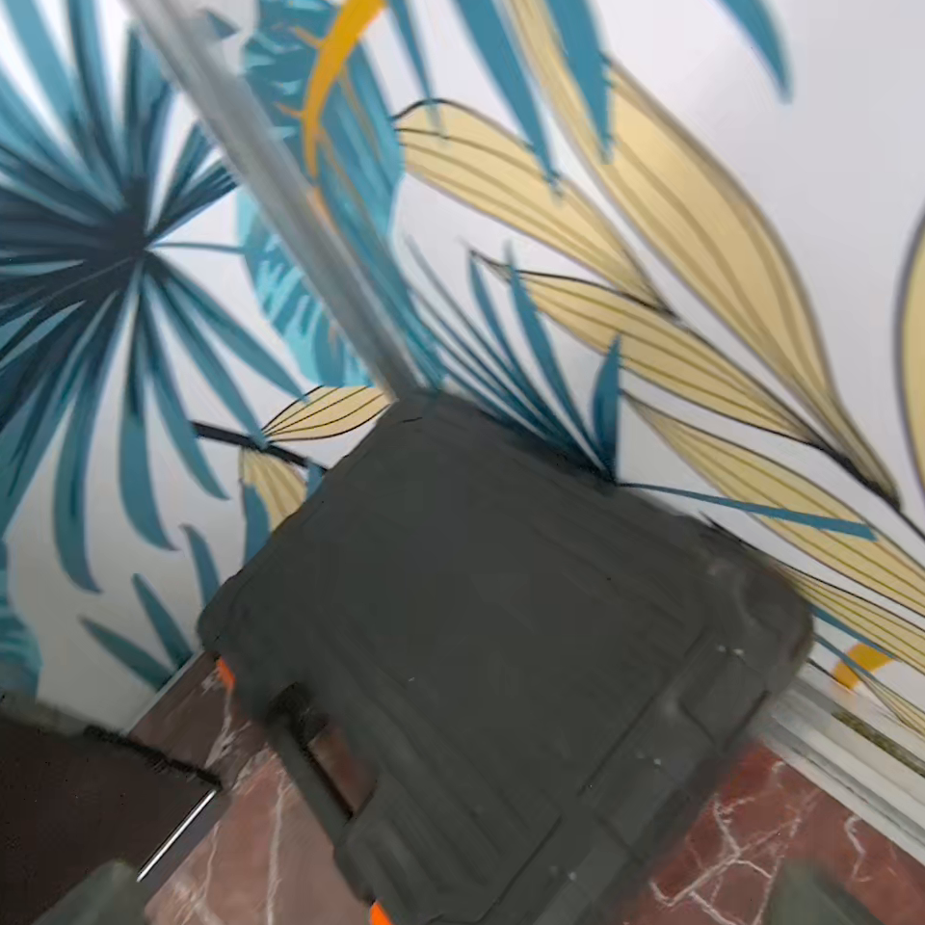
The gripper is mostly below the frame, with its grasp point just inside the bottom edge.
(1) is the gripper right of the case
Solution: No.
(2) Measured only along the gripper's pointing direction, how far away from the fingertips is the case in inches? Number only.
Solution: 9.2
